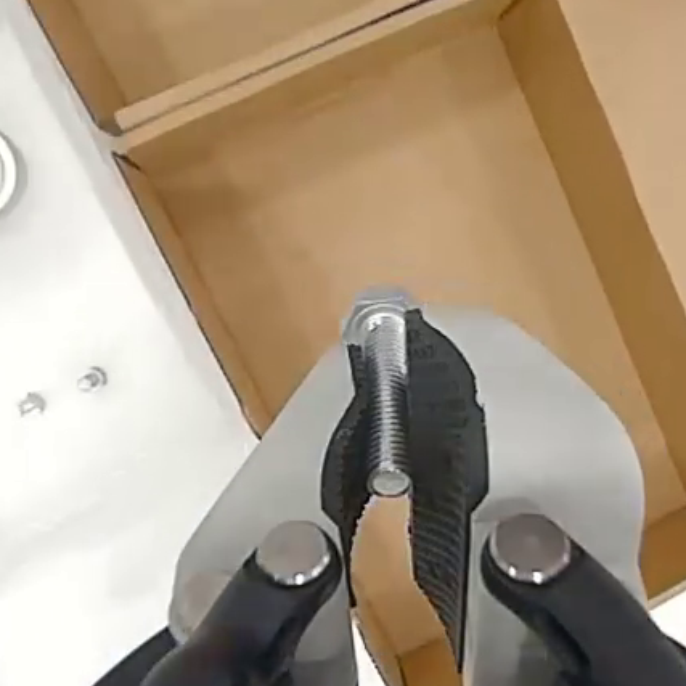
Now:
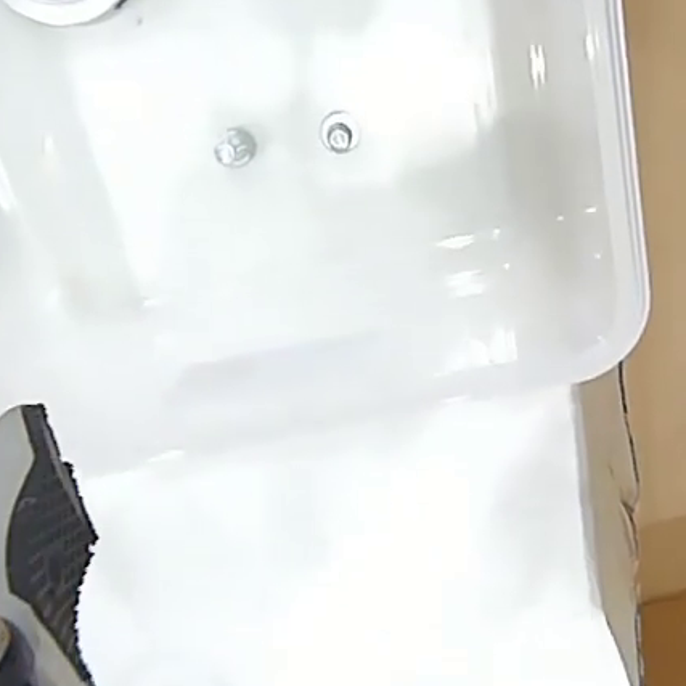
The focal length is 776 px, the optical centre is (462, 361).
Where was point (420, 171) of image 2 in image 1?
[151, 389]
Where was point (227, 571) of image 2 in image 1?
out of view
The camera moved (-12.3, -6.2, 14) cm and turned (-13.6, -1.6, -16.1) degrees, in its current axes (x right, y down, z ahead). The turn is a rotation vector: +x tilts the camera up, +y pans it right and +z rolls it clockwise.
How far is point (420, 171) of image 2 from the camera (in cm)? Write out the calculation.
Match in image 1: (151, 389)
Lens distortion: small
Without the rotation = (151, 389) rotated by (13.6, 1.6, 16.1) degrees = (197, 118)
Disparity in x = 197 - 420 = -223 px
Pixels from centre = 197 - 462 = -265 px
Depth = (focal length * move right - pixels from centre * move ahead) / disparity = (776 * (-12.3) - (-265) * 14) / (-223) = (-9544.8 - (-3710)) / (-223) = -5834.8 / (-223) = 26.2 cm
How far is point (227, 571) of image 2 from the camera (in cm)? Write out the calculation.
Match in image 1: out of view, so can't triangulate
Estimated depth ~ 32.4 cm
